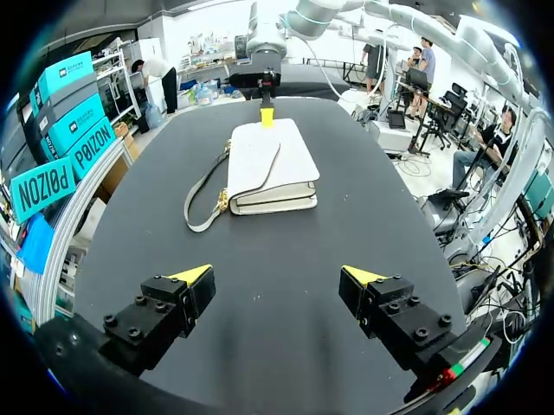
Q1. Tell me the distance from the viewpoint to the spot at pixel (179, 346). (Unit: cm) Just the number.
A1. 15.4

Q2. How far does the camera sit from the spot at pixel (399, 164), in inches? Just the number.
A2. 63.8

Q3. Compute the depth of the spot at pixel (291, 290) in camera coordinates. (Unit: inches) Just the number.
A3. 8.2

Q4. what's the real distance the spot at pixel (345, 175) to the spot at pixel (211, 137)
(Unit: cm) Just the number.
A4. 37.3

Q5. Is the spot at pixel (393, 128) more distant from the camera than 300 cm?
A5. no

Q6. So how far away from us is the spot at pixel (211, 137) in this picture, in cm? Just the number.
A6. 47.4

